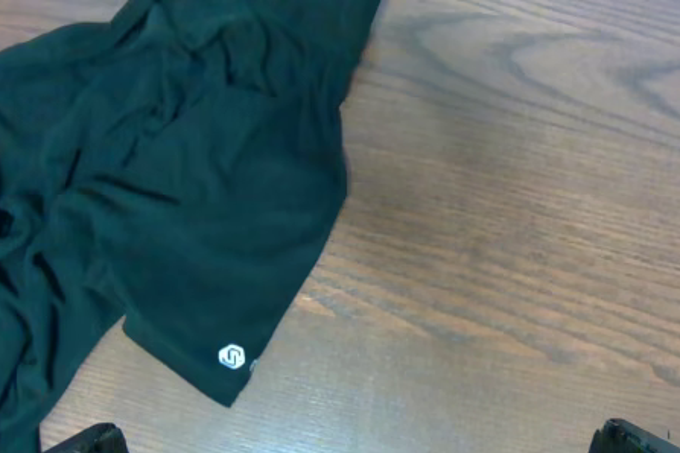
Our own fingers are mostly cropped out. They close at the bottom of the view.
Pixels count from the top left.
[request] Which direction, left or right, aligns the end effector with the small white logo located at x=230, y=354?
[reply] left
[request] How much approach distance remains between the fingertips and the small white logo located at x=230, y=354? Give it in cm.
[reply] 22.5cm
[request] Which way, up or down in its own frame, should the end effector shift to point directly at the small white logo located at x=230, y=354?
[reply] down
